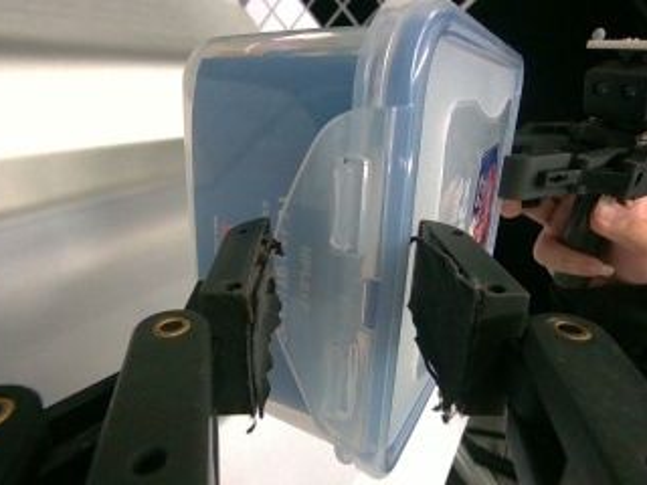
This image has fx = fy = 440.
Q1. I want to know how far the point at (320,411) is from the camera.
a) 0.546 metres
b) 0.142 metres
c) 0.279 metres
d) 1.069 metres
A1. b

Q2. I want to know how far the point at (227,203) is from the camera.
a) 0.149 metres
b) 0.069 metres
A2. a

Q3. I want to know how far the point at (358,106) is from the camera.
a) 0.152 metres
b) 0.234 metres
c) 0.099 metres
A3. c

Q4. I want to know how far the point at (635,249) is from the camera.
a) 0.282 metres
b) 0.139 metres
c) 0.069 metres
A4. a

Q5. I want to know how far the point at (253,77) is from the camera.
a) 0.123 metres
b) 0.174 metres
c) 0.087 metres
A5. a

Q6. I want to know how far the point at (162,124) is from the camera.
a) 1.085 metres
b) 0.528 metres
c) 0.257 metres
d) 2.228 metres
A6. c

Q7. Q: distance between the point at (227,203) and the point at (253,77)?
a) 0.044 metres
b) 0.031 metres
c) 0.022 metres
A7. a

